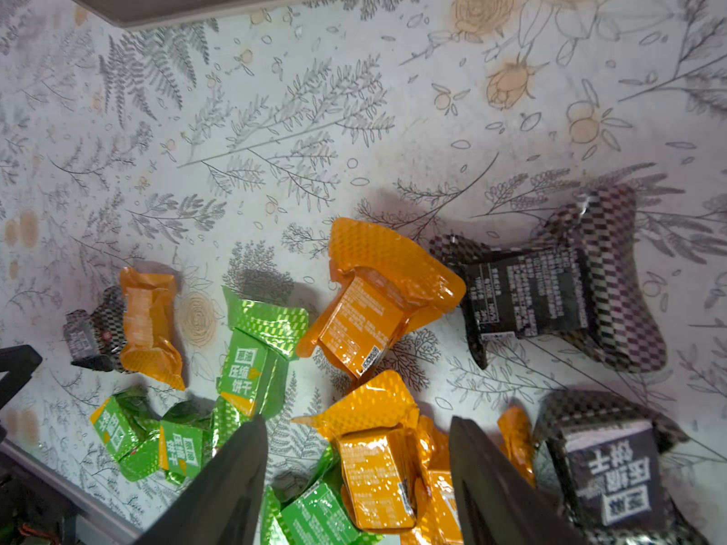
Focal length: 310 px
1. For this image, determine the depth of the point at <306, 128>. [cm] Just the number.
18.7
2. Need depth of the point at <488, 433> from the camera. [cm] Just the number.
15.6
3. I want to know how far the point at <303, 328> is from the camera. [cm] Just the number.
17.9
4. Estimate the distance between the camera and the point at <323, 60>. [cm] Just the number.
18.1
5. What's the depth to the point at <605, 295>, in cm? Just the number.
12.4
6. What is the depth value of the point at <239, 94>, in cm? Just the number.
20.6
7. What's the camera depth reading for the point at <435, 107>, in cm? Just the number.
15.9
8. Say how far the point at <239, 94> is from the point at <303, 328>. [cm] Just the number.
15.6
